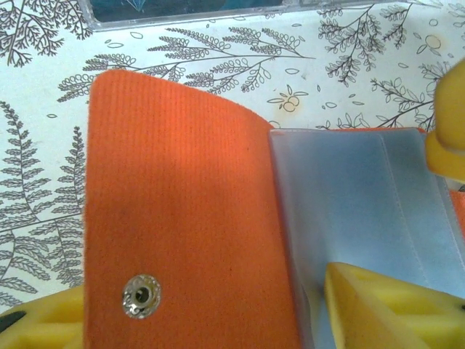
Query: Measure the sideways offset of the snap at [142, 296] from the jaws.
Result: left by 0.021 meters
